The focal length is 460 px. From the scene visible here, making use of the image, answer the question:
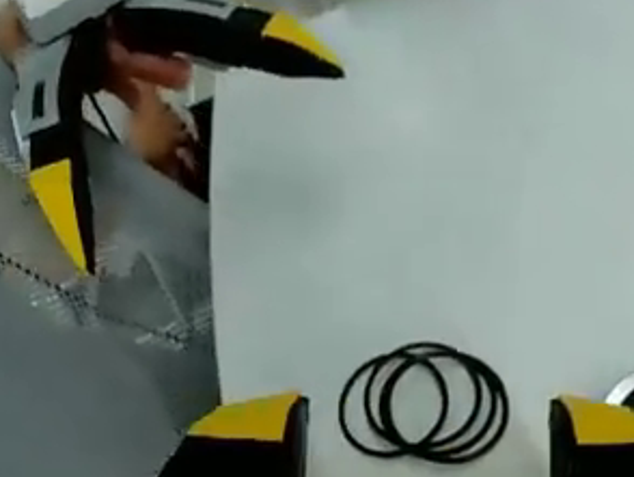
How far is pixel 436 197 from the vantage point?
9.06 inches

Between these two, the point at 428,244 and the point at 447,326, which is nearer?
the point at 447,326

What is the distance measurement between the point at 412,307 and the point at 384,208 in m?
0.066

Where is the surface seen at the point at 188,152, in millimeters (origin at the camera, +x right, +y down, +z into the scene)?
(-223, -138, 750)

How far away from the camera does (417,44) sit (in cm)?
36.3

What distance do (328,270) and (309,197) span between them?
0.061 m

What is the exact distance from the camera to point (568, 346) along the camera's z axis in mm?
150

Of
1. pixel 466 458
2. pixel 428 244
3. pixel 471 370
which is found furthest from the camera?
pixel 428 244

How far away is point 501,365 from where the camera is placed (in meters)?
0.157

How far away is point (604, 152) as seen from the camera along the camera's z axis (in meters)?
0.201

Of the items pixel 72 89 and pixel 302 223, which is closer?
pixel 72 89

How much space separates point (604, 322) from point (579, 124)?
0.430 feet

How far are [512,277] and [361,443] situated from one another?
0.306ft

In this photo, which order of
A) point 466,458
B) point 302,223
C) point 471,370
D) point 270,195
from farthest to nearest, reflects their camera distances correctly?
1. point 270,195
2. point 302,223
3. point 471,370
4. point 466,458

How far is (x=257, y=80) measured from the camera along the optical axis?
431 millimetres

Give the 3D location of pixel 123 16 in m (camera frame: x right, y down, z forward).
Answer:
(-0.115, -0.115, 0.217)

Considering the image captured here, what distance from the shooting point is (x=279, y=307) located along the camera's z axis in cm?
22.3

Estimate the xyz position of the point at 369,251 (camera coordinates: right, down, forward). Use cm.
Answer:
(2.6, 0.6, 22.3)

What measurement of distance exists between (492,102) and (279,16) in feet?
0.477

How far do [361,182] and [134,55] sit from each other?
157 millimetres

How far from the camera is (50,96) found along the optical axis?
0.184 meters

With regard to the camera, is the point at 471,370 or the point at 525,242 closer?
the point at 471,370

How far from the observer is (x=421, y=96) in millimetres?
300
